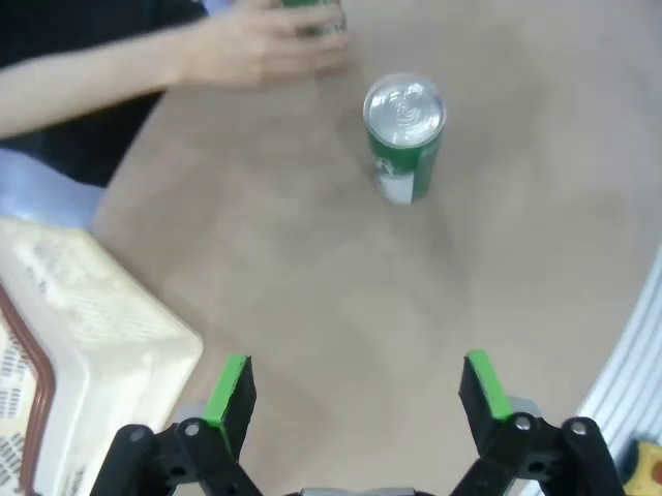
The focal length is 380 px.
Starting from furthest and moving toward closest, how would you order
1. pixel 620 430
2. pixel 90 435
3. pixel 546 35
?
pixel 546 35
pixel 620 430
pixel 90 435

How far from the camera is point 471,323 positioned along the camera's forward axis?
0.32 m

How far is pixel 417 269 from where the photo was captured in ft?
1.11

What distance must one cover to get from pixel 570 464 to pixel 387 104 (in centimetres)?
21.6

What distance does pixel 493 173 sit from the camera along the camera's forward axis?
1.085 ft

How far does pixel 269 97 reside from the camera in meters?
0.39

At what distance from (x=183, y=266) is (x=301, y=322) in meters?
0.15

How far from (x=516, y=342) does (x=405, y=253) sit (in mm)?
134

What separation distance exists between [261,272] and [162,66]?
22.4cm

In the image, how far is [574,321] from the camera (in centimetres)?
29.9

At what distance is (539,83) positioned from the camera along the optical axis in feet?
1.08

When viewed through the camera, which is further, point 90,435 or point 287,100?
point 287,100

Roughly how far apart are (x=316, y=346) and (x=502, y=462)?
284 mm

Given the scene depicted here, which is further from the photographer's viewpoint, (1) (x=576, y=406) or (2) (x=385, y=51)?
(2) (x=385, y=51)

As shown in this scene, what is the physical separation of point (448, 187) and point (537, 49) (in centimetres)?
20.7

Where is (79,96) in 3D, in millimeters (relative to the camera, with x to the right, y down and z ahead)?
(-251, -158, 293)

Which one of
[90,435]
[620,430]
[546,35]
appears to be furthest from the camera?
[546,35]

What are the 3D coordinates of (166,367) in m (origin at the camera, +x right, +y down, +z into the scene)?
(-0.152, 0.105, 0.316)

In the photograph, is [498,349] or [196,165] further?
[196,165]

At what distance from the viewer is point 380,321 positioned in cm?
34.0

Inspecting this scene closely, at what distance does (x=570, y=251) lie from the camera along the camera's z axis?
30.7 cm

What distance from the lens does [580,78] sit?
318mm

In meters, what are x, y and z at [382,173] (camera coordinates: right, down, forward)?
(0.040, -0.063, 0.282)
